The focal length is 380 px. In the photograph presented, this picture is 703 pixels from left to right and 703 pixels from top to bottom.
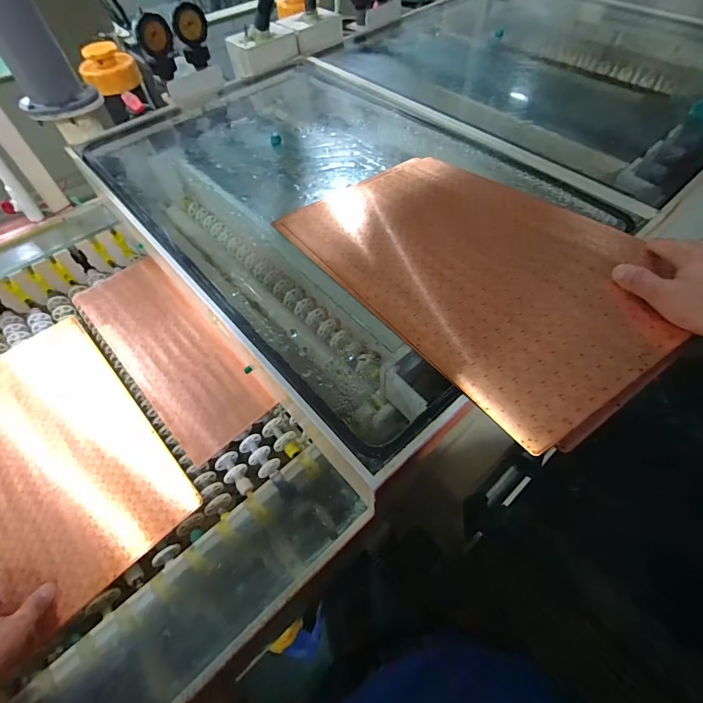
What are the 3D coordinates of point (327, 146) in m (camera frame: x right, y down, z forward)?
(-0.050, -0.423, 0.780)

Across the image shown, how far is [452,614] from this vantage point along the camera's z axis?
753 mm

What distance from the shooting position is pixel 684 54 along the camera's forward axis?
1.064 metres

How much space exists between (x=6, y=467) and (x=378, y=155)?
2.786ft

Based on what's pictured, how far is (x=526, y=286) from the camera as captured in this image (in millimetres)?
428

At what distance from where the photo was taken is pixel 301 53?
3.358ft

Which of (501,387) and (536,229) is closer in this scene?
(501,387)

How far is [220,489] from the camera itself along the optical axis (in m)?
0.596

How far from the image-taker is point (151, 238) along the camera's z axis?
641mm

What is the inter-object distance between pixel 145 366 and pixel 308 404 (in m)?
0.421

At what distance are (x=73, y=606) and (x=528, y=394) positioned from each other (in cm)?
62.9

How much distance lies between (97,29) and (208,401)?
1887 mm

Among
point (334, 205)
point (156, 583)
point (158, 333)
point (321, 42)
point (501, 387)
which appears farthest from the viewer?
point (321, 42)

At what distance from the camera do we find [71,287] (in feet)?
2.802

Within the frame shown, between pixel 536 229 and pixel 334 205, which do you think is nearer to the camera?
pixel 536 229

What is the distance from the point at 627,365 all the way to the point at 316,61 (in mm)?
1063

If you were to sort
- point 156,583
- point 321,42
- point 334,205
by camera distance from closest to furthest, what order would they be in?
point 156,583, point 334,205, point 321,42

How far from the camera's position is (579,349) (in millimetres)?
367

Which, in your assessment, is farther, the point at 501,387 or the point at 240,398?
the point at 240,398

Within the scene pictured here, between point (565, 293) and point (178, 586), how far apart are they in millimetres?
573

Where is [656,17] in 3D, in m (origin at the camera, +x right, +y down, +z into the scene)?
(0.960, -1.052, 1.168)

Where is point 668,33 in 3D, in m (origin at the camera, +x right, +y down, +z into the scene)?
(0.957, -0.960, 1.120)

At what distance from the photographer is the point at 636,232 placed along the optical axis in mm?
599
